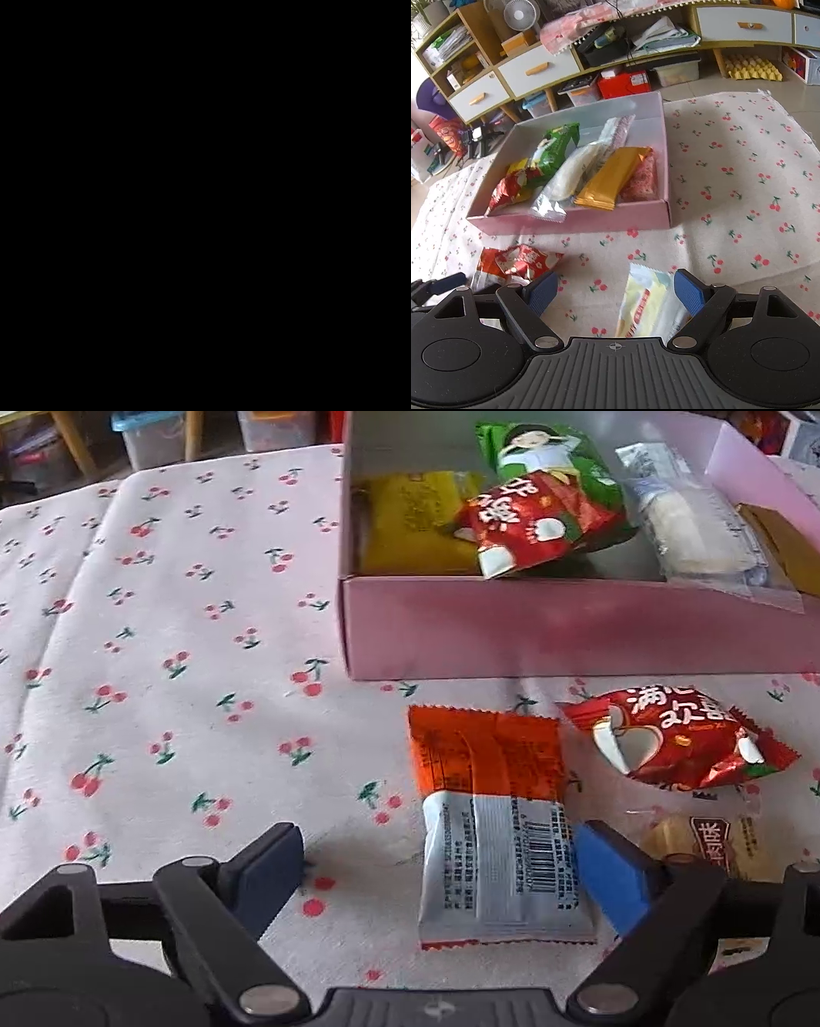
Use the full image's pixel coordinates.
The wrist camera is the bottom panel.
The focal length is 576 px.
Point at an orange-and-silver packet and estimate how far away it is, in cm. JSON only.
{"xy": [496, 830], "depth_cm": 15.0}
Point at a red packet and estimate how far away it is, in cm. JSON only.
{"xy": [673, 742], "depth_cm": 15.9}
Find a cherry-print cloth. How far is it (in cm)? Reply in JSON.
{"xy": [96, 637], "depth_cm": 21.1}
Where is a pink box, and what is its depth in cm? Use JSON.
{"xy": [597, 637], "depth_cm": 19.5}
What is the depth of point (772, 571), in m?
0.187
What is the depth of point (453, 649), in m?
0.192
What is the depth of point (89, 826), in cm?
15.6
